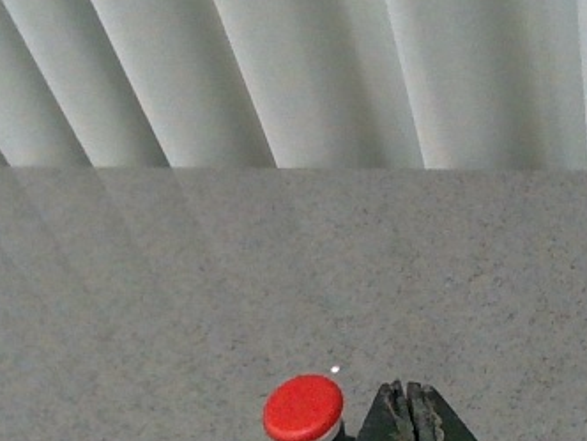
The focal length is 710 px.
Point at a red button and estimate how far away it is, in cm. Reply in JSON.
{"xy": [306, 406], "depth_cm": 31.6}
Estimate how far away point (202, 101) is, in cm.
67.8
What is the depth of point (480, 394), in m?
0.39
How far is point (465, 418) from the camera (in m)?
0.38
